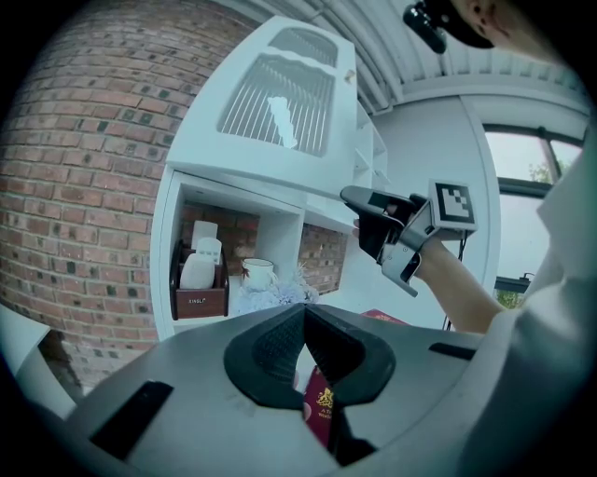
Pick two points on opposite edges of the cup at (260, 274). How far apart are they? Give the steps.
Actual size: about 7.4 cm
Opposite edges: (243, 274), (275, 274)
Size in the image = 275 - 243 = 32 px
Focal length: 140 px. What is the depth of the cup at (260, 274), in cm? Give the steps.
Depth = focal length * actual size / size in the image = 140 * 7.4 / 32 = 32.4 cm
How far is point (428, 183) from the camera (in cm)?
82.2
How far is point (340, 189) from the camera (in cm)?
21.9
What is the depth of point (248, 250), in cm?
57.2
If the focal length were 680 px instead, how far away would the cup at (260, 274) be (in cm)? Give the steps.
Depth = focal length * actual size / size in the image = 680 * 7.4 / 32 = 157.2 cm
